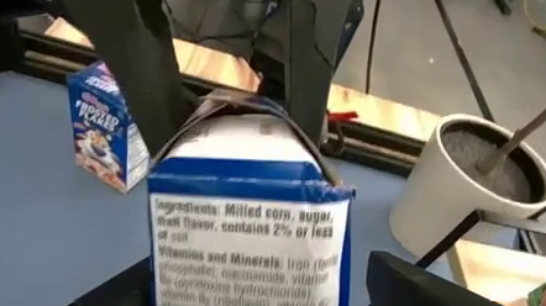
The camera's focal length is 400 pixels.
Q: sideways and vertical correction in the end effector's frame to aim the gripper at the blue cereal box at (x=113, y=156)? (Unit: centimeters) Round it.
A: 14 left and 4 down
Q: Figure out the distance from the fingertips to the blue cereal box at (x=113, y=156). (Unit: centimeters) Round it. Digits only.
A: 35
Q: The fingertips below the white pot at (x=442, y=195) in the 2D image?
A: yes
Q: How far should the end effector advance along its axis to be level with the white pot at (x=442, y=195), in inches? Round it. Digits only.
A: 12
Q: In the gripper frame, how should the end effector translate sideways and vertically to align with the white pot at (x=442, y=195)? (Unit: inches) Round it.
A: 8 right and 3 down
